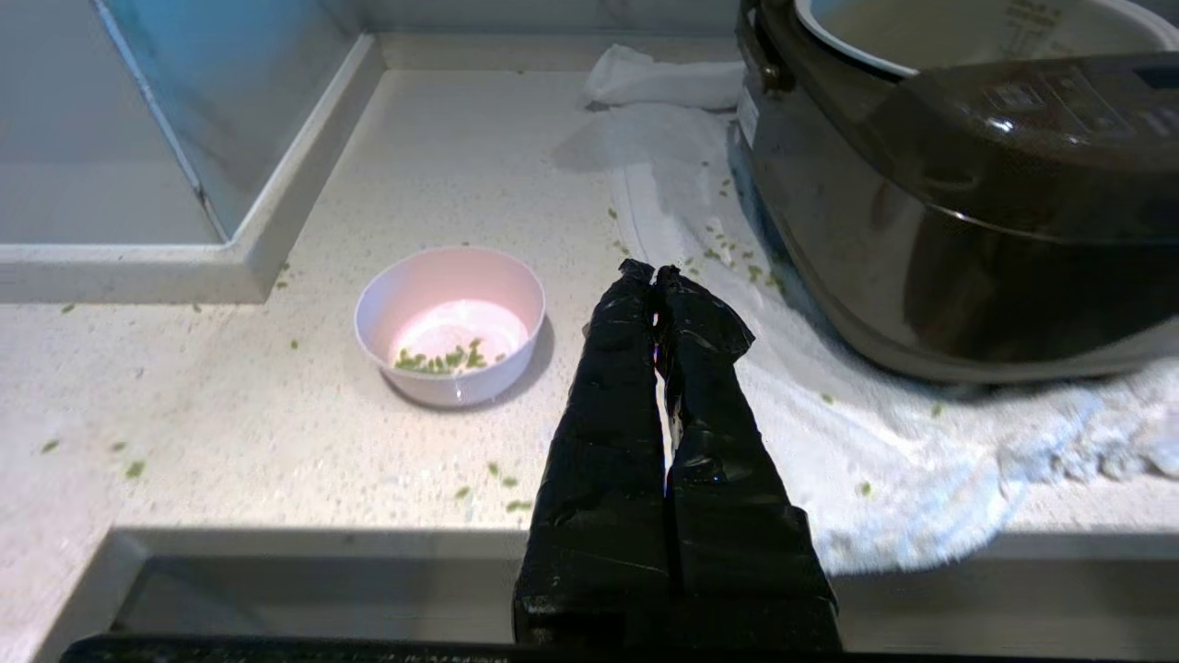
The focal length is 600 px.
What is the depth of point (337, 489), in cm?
33.8
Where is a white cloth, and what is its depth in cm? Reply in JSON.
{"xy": [910, 461], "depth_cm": 35.1}
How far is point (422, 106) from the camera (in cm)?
64.9
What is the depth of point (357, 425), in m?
0.37
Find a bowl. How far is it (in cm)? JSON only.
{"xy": [452, 307], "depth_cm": 43.2}
